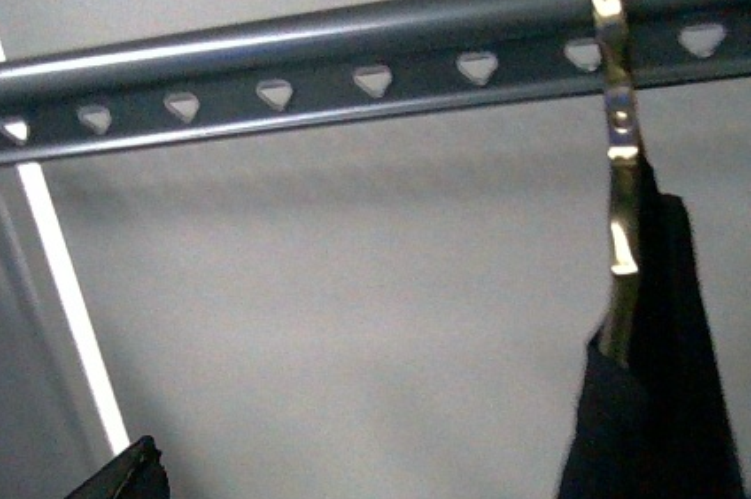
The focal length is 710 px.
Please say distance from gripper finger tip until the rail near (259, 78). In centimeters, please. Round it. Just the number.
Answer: 30
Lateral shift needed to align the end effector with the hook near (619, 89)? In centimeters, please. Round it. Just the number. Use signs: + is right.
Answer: +10
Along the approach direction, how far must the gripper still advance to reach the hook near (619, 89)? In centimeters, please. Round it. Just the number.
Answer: 25
